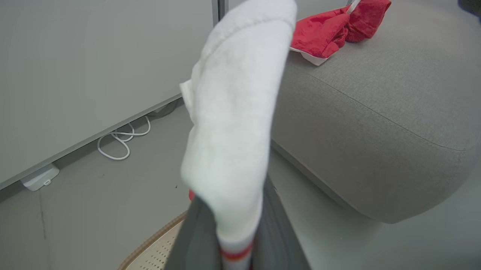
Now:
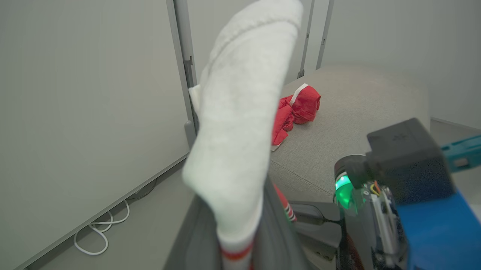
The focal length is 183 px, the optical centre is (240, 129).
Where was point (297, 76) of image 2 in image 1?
hidden
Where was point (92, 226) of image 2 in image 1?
[114, 135]
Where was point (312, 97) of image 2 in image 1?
[380, 3]
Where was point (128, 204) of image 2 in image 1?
[149, 121]
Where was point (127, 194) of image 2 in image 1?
[148, 109]
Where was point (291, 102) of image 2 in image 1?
[348, 10]
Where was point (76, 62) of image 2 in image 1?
out of view
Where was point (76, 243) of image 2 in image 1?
[99, 148]
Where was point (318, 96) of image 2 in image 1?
[388, 2]
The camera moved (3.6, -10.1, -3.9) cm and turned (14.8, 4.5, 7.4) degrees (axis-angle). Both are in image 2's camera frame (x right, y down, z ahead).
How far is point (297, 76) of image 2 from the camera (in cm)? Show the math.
Match in image 1: hidden, so can't triangulate
Depth by eye ≈ 146.9 cm
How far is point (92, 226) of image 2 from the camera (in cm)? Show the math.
Match in image 1: (114, 135)
Lens distortion: too large to triangulate
Depth by eye ≈ 63.9 cm
